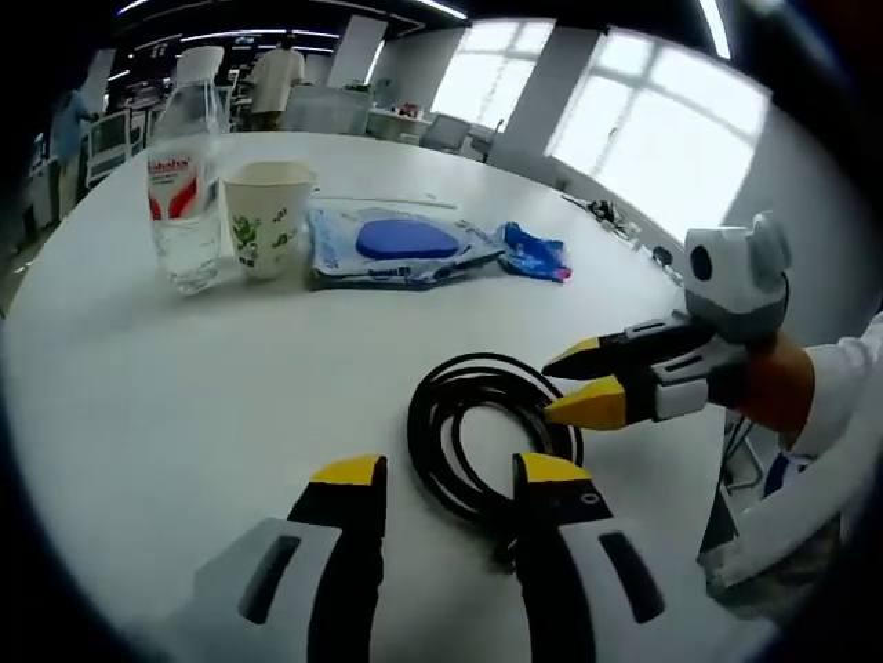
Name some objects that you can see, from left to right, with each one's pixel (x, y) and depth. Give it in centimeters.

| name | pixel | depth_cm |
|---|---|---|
| white paper cup | [265, 200] | 14.7 |
| office chair | [322, 109] | 104.7 |
| crumpled blue wrapper | [335, 261] | 22.4 |
| office chair | [444, 133] | 252.5 |
| office chair | [483, 145] | 254.8 |
| crumpled blue wrapper | [526, 254] | 38.9 |

